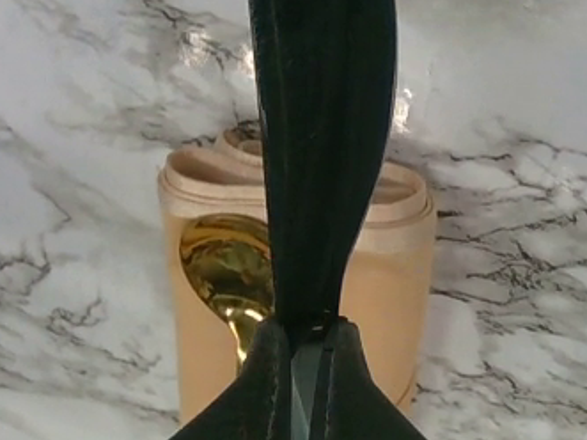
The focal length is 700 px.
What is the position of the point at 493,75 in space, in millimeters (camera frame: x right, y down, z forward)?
(54, -39, 184)

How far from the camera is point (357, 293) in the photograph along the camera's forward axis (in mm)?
195

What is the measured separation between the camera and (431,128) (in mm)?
197

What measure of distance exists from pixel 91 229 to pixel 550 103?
165 mm

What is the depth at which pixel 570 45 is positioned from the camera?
0.174 metres

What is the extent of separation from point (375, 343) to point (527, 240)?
5.4 cm

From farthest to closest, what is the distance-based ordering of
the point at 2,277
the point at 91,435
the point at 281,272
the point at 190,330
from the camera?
the point at 91,435
the point at 2,277
the point at 190,330
the point at 281,272

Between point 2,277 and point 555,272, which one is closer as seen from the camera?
point 555,272

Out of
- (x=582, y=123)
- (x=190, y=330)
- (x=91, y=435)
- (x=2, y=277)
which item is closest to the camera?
(x=582, y=123)

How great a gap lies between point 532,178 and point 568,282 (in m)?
0.035

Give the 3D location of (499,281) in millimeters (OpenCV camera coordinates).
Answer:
(63, 19, 210)

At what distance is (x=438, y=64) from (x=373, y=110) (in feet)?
0.259

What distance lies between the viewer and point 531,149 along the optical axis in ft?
0.620

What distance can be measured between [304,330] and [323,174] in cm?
3.3

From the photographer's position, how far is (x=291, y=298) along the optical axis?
0.441 feet

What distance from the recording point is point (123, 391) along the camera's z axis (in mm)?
295

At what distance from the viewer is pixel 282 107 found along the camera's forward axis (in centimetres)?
11.5

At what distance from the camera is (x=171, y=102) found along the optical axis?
223mm

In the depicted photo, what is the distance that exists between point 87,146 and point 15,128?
0.029m

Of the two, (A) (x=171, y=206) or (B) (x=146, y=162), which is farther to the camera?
(B) (x=146, y=162)

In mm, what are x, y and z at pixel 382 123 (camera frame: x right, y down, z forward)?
(15, -16, 119)

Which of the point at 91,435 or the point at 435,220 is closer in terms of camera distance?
the point at 435,220

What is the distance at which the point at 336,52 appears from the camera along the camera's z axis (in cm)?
11.1
